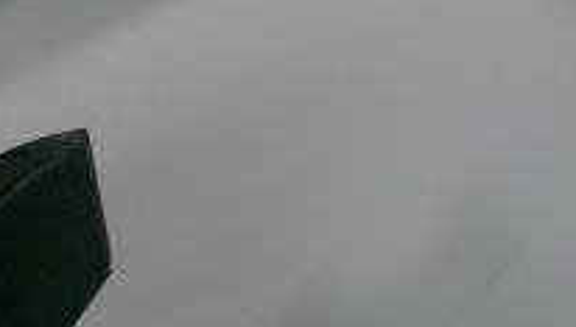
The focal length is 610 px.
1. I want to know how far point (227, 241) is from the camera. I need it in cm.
15.5 cm
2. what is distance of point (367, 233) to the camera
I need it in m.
0.155 m
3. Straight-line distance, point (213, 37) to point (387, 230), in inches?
3.4 in
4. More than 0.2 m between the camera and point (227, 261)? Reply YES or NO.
NO
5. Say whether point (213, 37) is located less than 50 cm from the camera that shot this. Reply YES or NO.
YES
